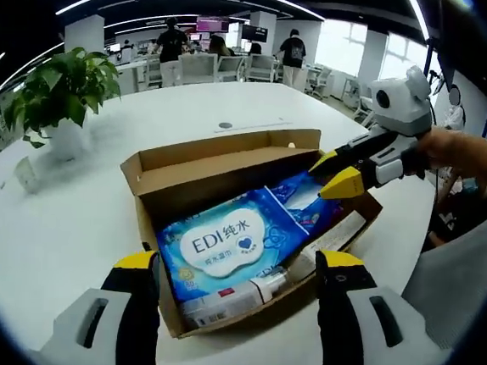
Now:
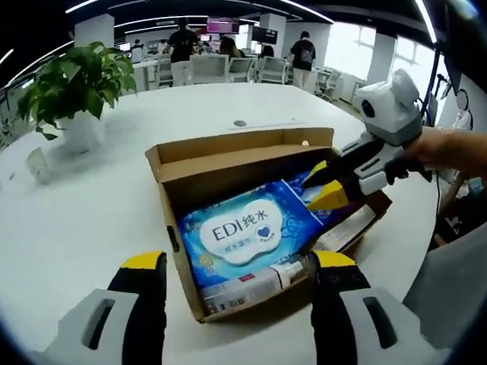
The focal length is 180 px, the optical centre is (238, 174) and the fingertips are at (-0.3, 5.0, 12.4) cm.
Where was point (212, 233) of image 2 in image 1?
[192, 245]
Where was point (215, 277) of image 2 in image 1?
[195, 291]
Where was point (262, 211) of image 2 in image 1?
[243, 221]
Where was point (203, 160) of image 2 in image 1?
[185, 167]
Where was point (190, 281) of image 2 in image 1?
[169, 297]
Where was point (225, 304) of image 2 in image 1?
[204, 319]
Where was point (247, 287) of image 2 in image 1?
[226, 302]
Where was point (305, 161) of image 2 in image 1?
[290, 166]
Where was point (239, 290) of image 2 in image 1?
[218, 305]
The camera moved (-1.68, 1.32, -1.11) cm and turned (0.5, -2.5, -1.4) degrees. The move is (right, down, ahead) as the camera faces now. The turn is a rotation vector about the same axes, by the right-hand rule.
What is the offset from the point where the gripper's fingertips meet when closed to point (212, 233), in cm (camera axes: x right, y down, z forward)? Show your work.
Same point in image 1: (192, 245)
Lens distortion: too large to triangulate
Depth by eye ≈ 21.4 cm
Right of the camera ≈ -3.3 cm
Down from the camera ≈ 7.4 cm
Offset = (right, down, depth) - fingertips = (-3.3, 7.4, 21.4) - (-0.3, 5.0, 12.4) = (-3.0, 2.4, 9.0) cm
Is that point where the fingertips would close? no
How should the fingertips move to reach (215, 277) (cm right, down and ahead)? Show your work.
Same point in image 1: (195, 291)
Lens distortion: too large to triangulate
Depth by eye ≈ 17.1 cm
Right of the camera ≈ -2.6 cm
Down from the camera ≈ 11.2 cm
Offset = (right, down, depth) - fingertips = (-2.6, 11.2, 17.1) - (-0.3, 5.0, 12.4) = (-2.3, 6.2, 4.7) cm
Is that point where the fingertips would close? no
